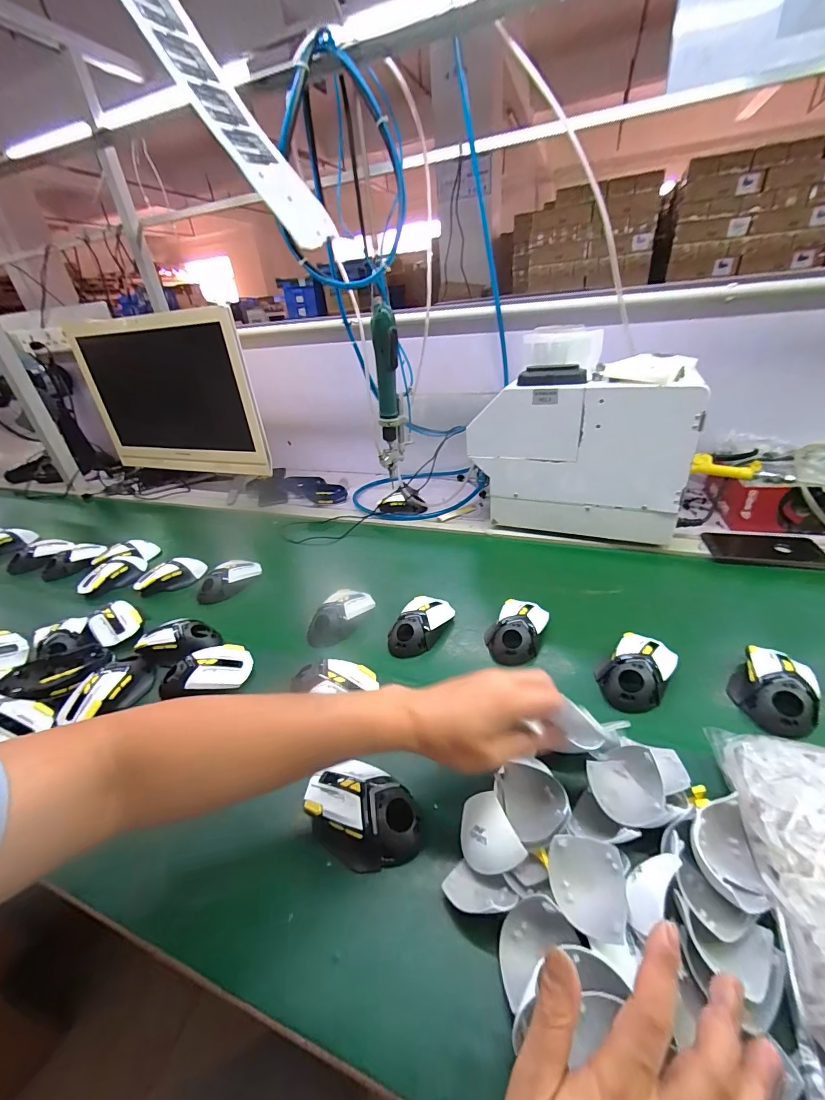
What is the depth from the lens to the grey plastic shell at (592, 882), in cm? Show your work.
Edge pixels: (582, 836), (593, 941)
Actual size across the line of sight ≈ 7.7 cm
Apparent size = sqrt((593 - 582)^2 + (941 - 836)^2) = 106 px
Focal length ≈ 410 px
Depth = focal length * actual size / apparent size = 410 * 7.7 / 106 = 29.8 cm
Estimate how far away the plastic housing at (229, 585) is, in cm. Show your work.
Edge pixels: (197, 598), (260, 564)
Actual size across the line of sight ≈ 13.0 cm
Apparent size = sqrt((260 - 197)^2 + (598 - 564)^2) = 72 px
Depth = focal length * actual size / apparent size = 410 * 13.0 / 72 = 74.0 cm
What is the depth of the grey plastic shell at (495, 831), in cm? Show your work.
Edge pixels: (468, 799), (508, 872)
Actual size across the line of sight ≈ 7.0 cm
Apparent size = sqrt((508 - 468)^2 + (872 - 799)^2) = 83 px
Depth = focal length * actual size / apparent size = 410 * 7.0 / 83 = 34.6 cm
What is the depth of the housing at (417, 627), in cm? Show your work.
Edge pixels: (441, 599), (393, 657)
Actual size across the line of sight ≈ 10.9 cm
Apparent size = sqrt((441 - 393)^2 + (657 - 599)^2) = 75 px
Depth = focal length * actual size / apparent size = 410 * 10.9 / 75 = 59.6 cm
